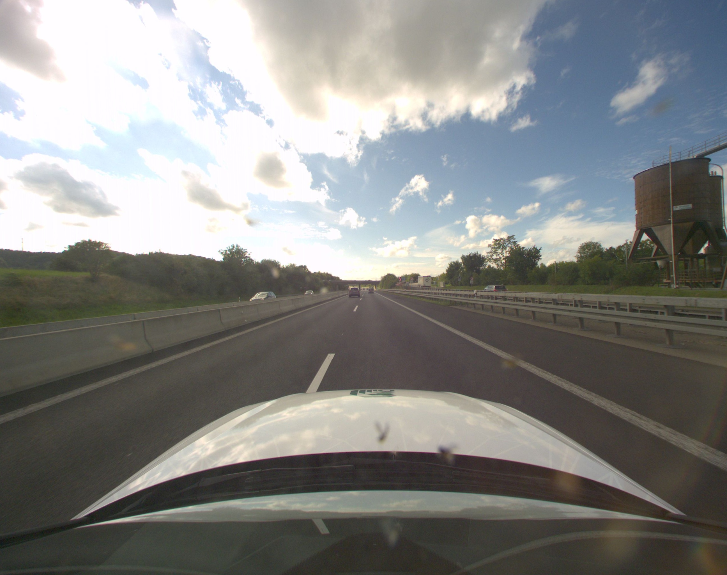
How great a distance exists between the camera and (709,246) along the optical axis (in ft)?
111

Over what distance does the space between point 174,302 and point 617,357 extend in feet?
138

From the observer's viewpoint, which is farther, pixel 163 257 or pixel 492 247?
pixel 492 247

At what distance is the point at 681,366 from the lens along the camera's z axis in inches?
196

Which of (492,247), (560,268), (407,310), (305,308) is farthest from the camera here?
(492,247)

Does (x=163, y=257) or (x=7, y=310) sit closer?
(x=7, y=310)

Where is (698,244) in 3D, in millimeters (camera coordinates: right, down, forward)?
(45802, -5667, 37762)

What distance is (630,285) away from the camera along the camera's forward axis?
91.9 feet

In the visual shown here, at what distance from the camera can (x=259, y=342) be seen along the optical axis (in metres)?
7.96

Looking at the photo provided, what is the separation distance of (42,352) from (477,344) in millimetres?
8834

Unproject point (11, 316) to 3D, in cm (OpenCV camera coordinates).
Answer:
(-2448, 206, 1864)

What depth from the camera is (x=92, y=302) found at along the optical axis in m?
24.6

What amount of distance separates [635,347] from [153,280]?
147 feet

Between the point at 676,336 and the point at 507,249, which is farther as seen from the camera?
the point at 507,249

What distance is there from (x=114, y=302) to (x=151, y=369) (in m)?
30.2

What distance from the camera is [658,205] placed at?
33.6m

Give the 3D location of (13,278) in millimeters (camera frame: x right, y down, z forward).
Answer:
(-27828, -534, 21322)

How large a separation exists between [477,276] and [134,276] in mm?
62601

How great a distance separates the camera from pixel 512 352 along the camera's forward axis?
6.17 metres

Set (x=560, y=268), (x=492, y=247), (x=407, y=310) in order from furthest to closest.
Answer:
(x=492, y=247) > (x=560, y=268) > (x=407, y=310)

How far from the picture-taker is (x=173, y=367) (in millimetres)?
5431

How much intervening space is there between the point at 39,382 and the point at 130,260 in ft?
128

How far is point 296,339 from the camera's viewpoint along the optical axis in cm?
820
